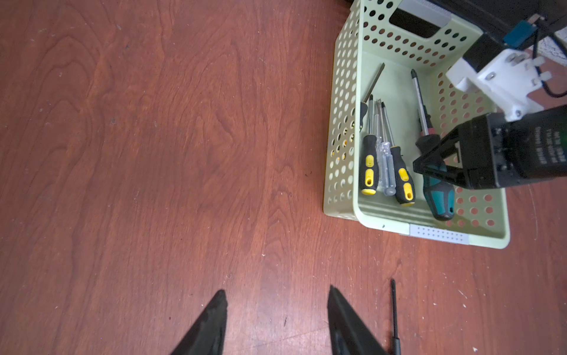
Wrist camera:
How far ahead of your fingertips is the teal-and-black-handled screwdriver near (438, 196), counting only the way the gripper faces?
6.5 inches.
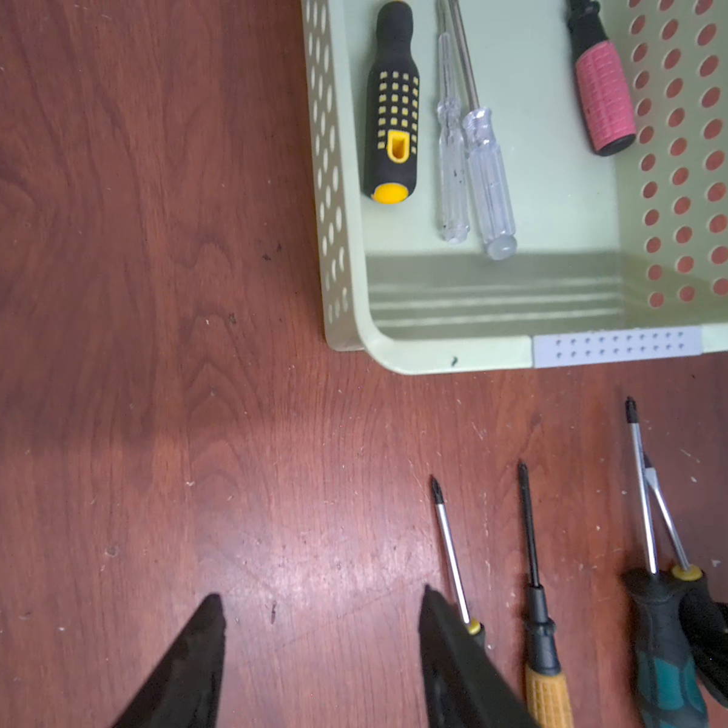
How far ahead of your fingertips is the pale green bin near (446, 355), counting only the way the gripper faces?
2.5 inches.
